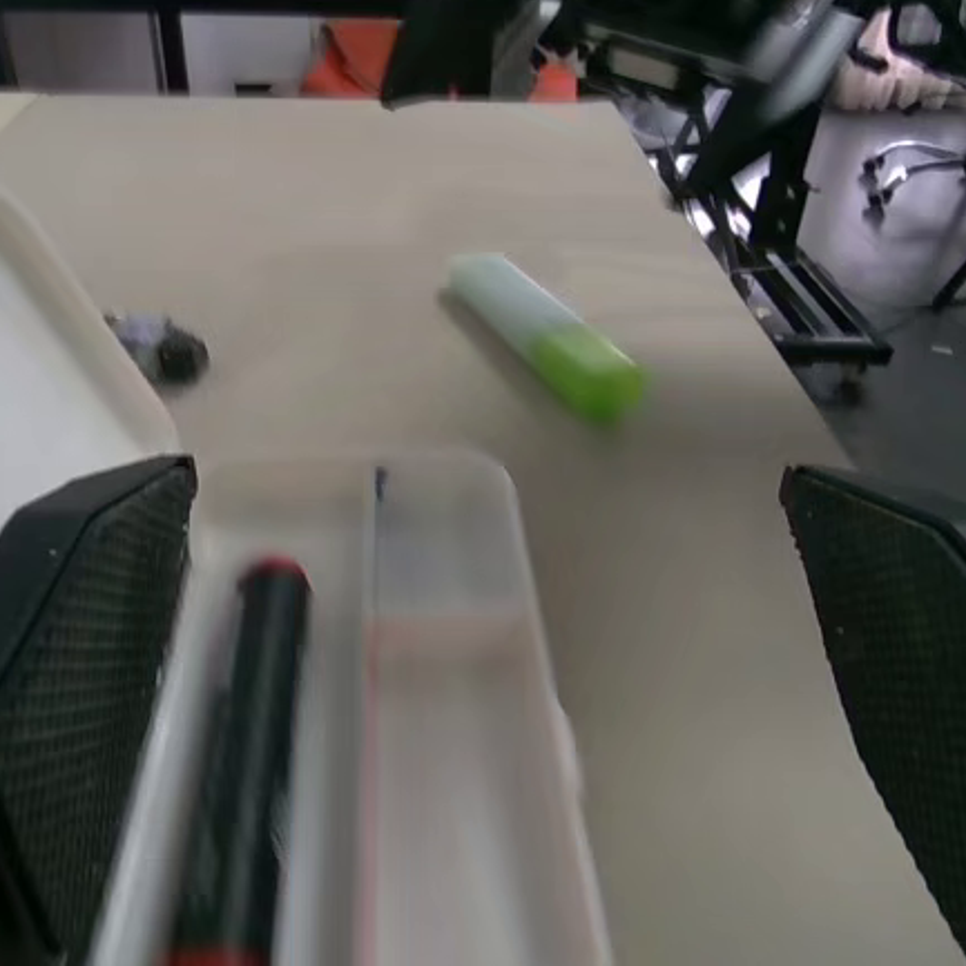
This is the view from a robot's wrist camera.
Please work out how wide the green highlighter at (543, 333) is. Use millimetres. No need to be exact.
25
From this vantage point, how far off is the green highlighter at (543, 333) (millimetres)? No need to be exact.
297
